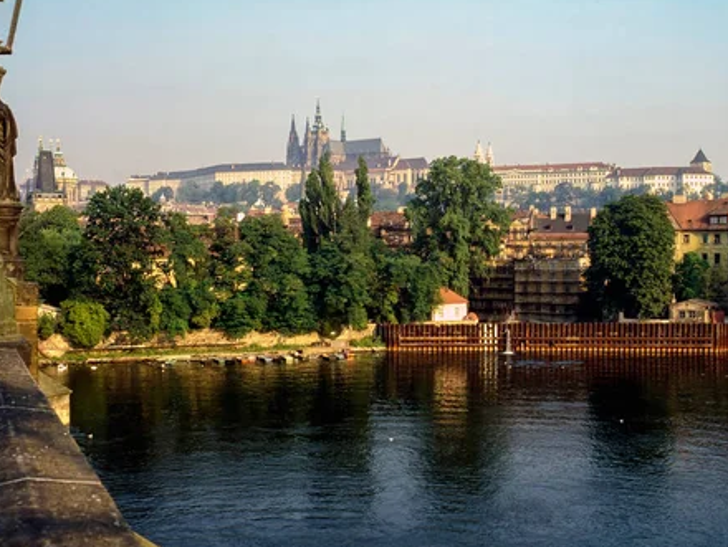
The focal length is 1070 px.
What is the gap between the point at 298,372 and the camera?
7681cm

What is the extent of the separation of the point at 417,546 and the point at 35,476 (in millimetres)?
27449

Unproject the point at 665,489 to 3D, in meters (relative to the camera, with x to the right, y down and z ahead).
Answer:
(12.03, 8.64, 42.13)

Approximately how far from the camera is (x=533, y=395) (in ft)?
214

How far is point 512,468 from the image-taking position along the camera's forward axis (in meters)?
45.9

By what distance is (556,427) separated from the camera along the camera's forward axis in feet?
180

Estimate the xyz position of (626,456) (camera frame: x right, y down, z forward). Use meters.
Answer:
(11.83, 8.29, 47.80)

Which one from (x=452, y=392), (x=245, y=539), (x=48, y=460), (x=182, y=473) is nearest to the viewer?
(x=48, y=460)

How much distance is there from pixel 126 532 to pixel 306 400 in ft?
183

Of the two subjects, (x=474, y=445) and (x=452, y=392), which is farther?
(x=452, y=392)

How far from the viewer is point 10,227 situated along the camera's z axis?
71.0 feet

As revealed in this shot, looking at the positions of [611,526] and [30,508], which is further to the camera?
[611,526]

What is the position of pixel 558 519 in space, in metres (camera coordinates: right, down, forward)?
(6.96, 8.83, 38.01)

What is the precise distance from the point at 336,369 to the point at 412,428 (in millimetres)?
24859

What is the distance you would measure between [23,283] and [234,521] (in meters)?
19.2

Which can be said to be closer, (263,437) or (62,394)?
(62,394)

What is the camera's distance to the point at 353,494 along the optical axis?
41.7 m

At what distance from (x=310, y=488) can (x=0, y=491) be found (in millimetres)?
34316

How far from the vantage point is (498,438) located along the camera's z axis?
5223cm

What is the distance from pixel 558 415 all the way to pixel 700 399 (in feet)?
36.1

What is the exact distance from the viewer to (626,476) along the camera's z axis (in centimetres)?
4430

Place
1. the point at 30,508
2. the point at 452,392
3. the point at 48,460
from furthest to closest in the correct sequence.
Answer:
the point at 452,392 > the point at 48,460 > the point at 30,508

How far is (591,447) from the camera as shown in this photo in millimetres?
49817
